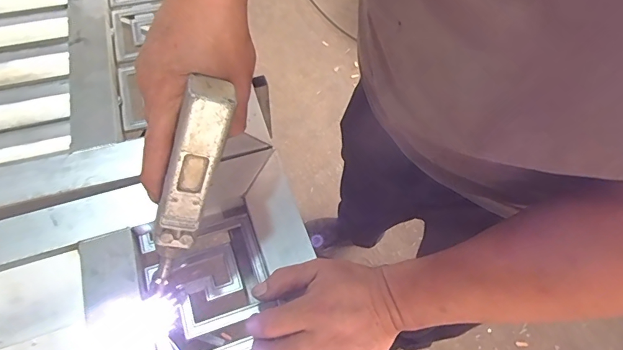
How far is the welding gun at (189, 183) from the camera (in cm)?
31.9
